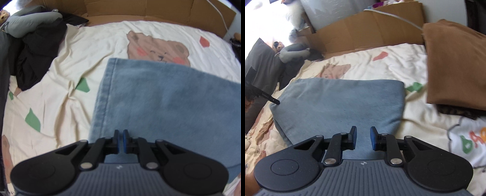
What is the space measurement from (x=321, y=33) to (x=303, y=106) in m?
0.639

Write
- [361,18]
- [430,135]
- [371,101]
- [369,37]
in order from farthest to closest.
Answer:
[369,37] > [361,18] > [371,101] > [430,135]

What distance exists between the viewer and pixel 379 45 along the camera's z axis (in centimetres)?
54.3

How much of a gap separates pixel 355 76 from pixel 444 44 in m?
0.308

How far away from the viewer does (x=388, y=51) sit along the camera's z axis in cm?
43.6

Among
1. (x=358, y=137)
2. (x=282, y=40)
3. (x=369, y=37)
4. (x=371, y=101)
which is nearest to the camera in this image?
(x=358, y=137)

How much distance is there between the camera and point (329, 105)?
11.96 inches

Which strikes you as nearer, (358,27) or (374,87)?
(374,87)

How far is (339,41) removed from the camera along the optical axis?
673 millimetres

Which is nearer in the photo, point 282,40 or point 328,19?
point 328,19

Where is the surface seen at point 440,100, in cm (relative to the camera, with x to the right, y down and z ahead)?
(14.4, -0.4, 17.9)

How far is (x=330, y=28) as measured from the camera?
0.614 metres

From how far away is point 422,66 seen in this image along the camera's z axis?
30.5 cm

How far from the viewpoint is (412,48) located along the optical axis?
375 millimetres

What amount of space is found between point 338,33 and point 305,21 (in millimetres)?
373

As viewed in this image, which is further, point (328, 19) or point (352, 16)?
point (328, 19)

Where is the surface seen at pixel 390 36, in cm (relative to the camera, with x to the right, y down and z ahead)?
(12.5, -32.1, 46.9)

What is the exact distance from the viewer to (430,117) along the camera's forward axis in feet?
0.634

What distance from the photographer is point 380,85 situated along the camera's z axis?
27.3cm

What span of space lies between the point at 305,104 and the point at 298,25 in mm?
754

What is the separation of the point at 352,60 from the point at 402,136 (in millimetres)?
416

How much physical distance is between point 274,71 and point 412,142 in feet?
3.212

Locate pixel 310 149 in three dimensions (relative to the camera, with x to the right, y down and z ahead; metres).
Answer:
(-0.037, 0.032, 0.065)
